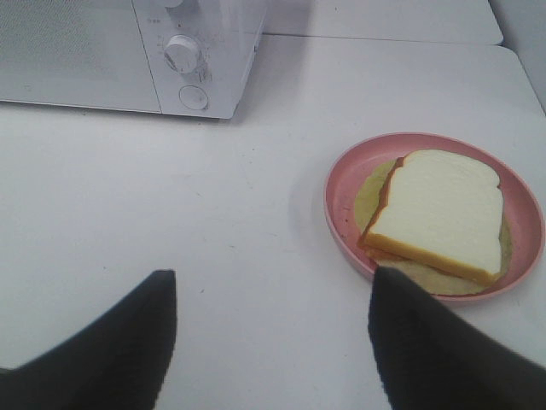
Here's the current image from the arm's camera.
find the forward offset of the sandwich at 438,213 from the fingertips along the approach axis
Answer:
25.2 cm
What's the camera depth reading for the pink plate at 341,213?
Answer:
45.2 cm
